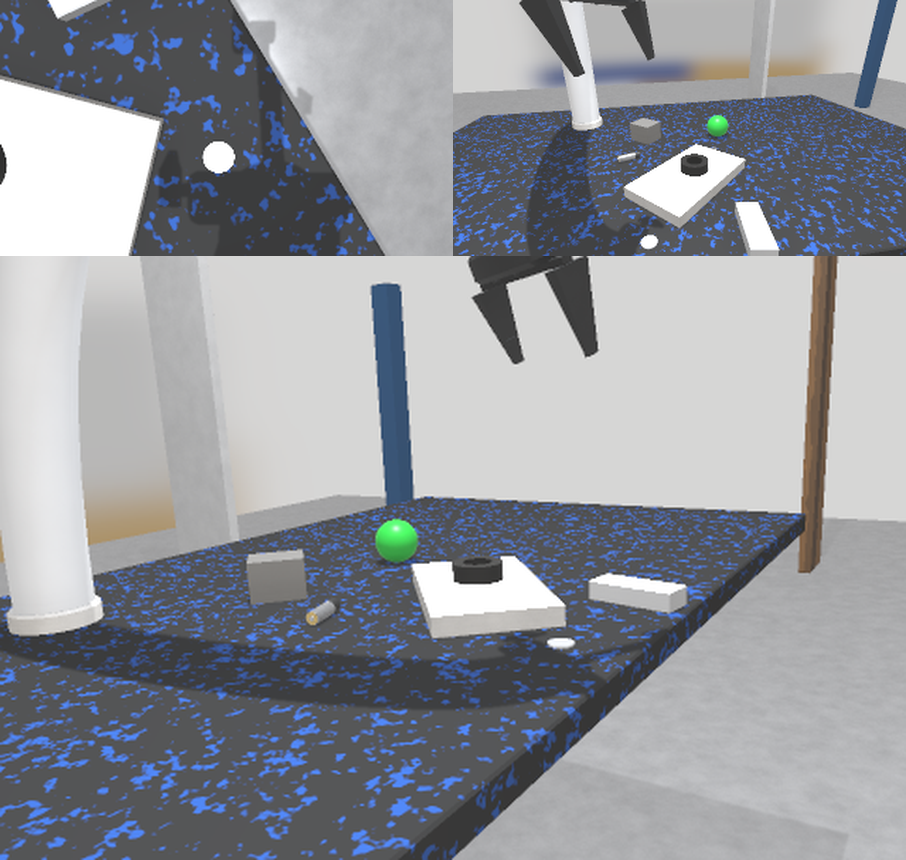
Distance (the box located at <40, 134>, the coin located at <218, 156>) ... 0.12 metres
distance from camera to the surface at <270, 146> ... 0.34 metres
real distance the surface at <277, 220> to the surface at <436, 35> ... 0.82 metres
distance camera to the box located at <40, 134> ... 0.31 metres
